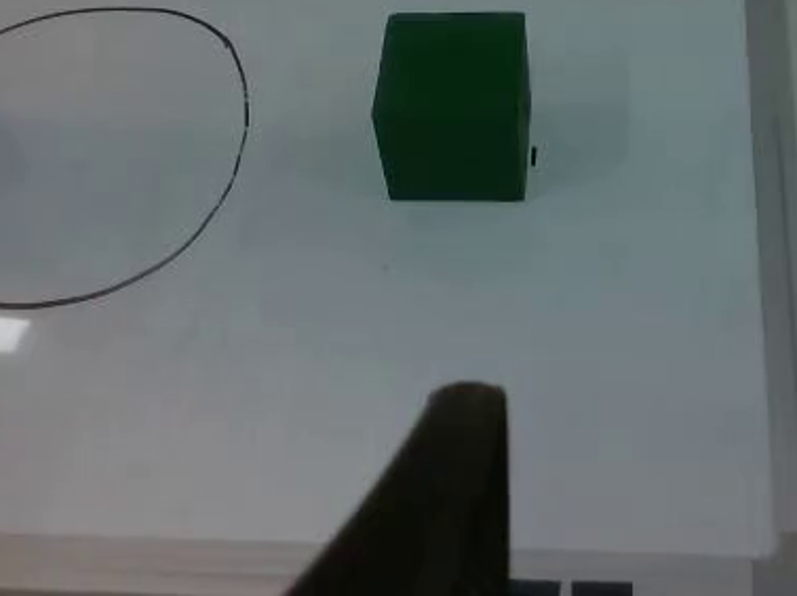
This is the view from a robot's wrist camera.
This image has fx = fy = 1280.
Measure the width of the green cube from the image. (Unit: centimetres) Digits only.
5.2
